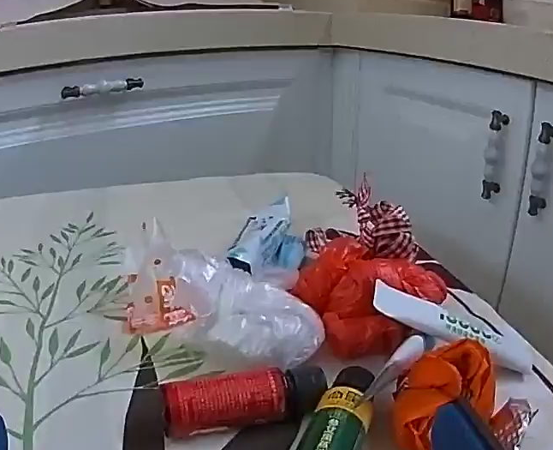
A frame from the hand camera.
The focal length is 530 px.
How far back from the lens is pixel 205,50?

30.3in

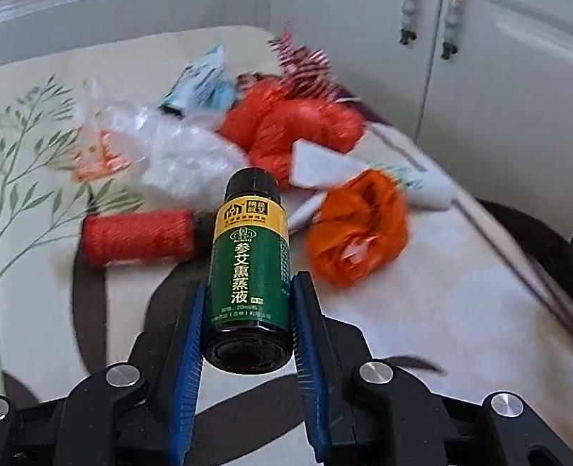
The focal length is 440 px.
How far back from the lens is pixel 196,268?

7.8in

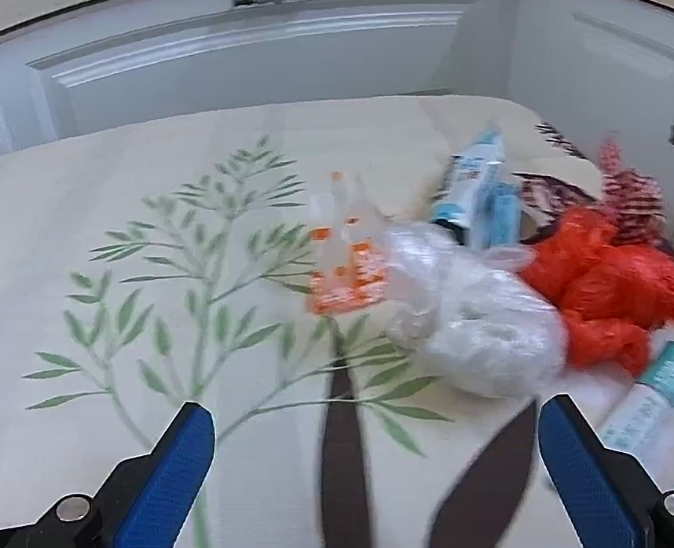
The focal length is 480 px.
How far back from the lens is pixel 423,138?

14.0in

